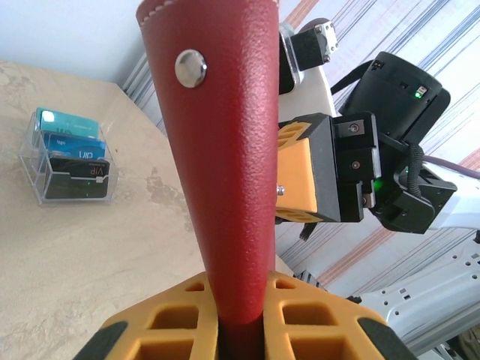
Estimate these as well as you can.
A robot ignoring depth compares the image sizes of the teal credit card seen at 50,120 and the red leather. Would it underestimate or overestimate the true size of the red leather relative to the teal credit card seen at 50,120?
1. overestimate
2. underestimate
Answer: 1
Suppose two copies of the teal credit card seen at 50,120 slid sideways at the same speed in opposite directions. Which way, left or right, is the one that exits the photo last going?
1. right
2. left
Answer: 1
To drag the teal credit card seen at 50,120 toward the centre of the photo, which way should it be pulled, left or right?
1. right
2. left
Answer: 1
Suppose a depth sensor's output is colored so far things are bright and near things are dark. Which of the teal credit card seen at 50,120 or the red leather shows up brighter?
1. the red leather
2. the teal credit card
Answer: 2
